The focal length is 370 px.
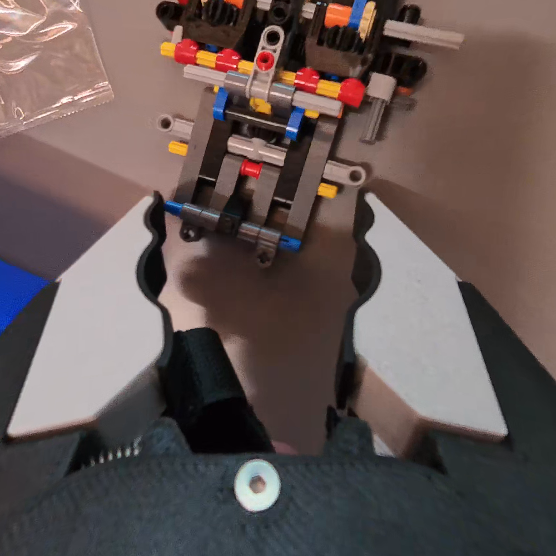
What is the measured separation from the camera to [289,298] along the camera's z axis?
15.9 cm

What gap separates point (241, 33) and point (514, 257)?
0.447 feet

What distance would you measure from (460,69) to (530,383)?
12.7cm

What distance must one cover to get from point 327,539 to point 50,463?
41mm

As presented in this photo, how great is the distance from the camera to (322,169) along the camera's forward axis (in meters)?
0.139

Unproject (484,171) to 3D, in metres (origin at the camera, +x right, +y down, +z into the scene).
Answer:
(0.083, -0.044, 0.147)

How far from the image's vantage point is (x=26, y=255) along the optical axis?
0.162 metres

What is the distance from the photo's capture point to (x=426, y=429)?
0.214 ft

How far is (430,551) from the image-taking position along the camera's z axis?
49mm

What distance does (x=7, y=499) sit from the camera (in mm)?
54

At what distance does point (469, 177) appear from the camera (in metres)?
0.147

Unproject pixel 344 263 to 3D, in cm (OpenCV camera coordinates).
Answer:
(2.7, -0.8, 15.5)

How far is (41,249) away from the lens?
0.529 feet

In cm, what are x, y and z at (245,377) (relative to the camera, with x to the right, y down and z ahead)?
(-1.5, 4.1, 16.6)

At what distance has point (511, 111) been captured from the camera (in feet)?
0.467

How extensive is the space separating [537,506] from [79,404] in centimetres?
7.1
